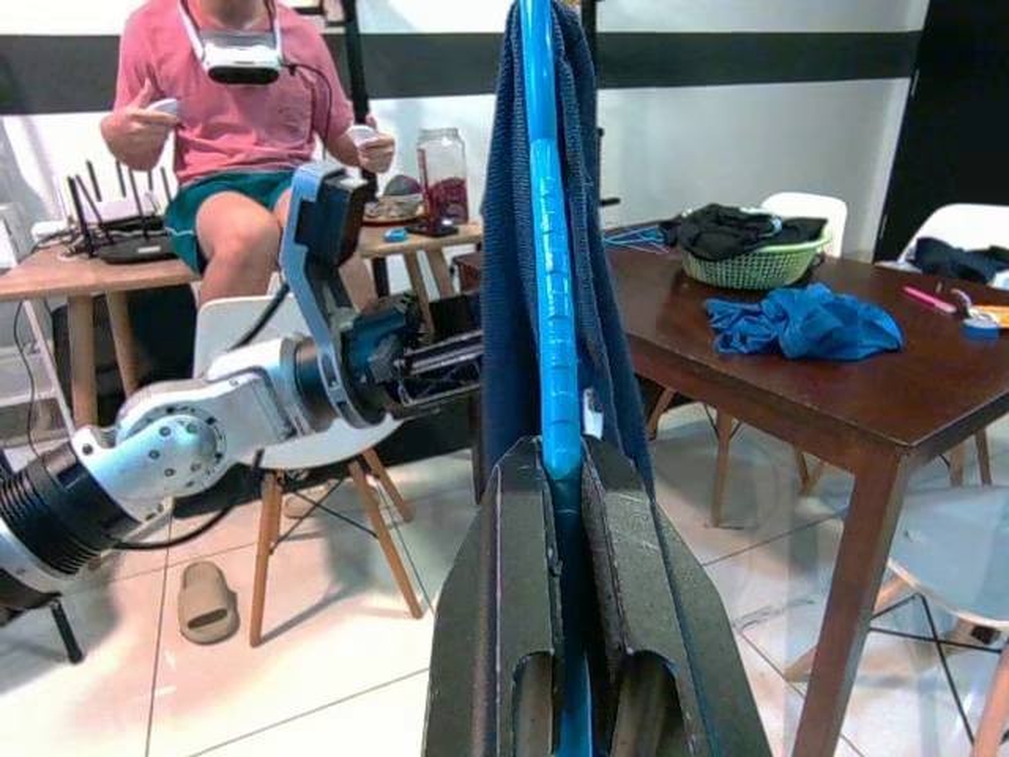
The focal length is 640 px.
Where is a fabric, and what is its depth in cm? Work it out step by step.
Pixel: (237, 126)
Endpoints: (117, 92), (342, 92)
Apparent span = 342 - 117 = 225 px
True span ≈ 43.2 cm
Distance = focal length * true span / apparent span = 640 * 43.2 / 225 = 122.9 cm
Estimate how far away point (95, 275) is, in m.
1.297
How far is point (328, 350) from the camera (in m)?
0.321
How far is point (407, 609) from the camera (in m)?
1.350
